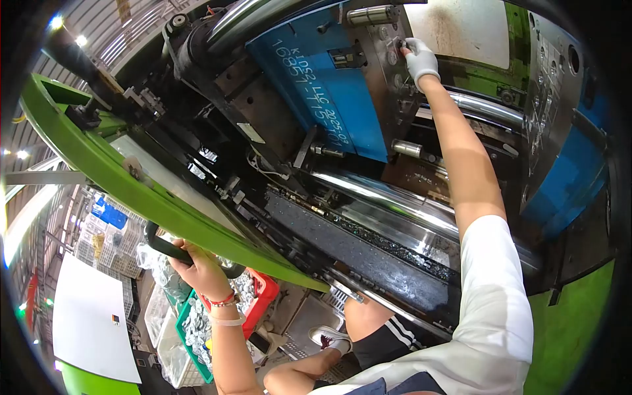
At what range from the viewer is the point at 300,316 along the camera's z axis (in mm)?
1069

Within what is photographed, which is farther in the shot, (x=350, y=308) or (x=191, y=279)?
(x=350, y=308)

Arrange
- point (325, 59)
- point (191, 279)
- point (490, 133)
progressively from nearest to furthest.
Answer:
point (191, 279)
point (325, 59)
point (490, 133)

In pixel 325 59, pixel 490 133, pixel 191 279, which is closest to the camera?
pixel 191 279

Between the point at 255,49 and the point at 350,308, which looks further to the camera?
the point at 350,308

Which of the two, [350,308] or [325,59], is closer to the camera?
[325,59]

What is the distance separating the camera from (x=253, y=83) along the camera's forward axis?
1.121ft

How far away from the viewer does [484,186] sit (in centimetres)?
20.4

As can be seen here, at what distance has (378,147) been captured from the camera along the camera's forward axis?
408mm

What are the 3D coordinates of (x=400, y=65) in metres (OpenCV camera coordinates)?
(0.187, -0.290, 0.326)

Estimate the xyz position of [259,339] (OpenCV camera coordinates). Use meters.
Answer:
(-0.287, 0.736, 0.888)

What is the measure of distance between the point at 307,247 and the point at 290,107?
341 mm

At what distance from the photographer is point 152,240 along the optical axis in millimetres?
199

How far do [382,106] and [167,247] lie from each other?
41.7cm

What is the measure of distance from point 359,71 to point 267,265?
33.8 centimetres

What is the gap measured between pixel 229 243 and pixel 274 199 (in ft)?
1.780

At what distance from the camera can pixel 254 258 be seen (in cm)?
28.2

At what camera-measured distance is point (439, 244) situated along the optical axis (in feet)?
1.401

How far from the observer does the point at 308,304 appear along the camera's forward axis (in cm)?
108.4

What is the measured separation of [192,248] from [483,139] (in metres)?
0.871

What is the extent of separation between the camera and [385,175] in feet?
2.784

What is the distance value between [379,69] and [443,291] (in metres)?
0.502

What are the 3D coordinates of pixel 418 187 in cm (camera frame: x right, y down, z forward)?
(45.2, -6.6, 77.7)
